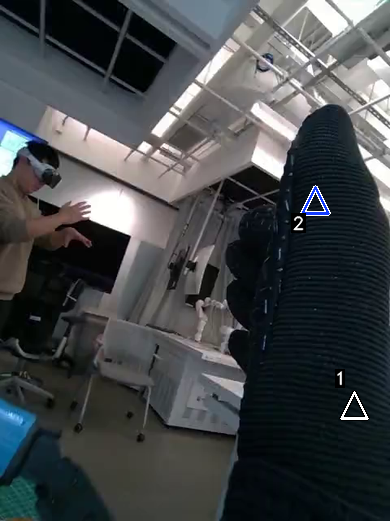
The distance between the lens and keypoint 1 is 0.06 m.
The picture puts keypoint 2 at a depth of 0.08 m.
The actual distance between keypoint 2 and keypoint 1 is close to 0.05 m.
